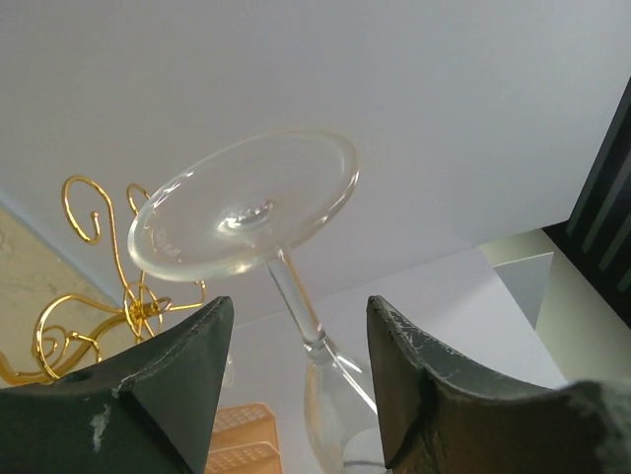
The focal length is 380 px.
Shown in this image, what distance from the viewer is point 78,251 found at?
0.774 meters

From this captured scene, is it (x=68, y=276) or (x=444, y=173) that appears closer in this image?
(x=68, y=276)

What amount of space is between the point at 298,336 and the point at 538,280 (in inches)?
33.11

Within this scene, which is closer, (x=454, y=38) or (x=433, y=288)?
(x=454, y=38)

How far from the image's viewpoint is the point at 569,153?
0.920m

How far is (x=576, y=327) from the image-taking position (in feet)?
6.690

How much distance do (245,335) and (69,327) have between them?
46.1 cm

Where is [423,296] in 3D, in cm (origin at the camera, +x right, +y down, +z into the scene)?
(27.7, 15.1, 103.0)

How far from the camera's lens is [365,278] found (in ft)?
3.544

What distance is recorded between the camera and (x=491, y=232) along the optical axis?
1.070m

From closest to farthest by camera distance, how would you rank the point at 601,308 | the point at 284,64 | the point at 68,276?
the point at 284,64 → the point at 68,276 → the point at 601,308

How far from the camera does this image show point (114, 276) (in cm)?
84.5

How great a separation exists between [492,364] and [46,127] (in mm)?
992

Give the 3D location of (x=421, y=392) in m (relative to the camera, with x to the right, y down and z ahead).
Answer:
(0.020, 0.030, 0.075)

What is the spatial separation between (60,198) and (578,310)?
2.401m

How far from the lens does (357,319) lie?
3.374 ft

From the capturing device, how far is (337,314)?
3.451 ft
